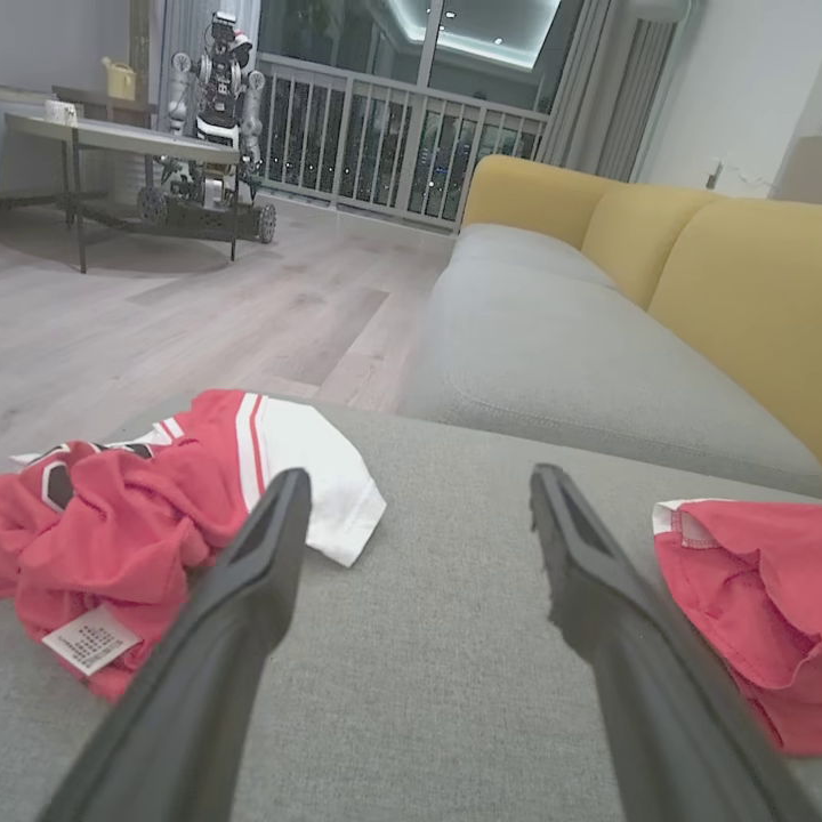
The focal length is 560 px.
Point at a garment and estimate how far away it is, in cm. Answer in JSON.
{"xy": [74, 534], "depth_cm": 23.8}
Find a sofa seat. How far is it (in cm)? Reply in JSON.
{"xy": [550, 367], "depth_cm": 78.8}
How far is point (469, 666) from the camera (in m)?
0.271
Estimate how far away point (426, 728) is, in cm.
24.1
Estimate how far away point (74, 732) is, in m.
0.217
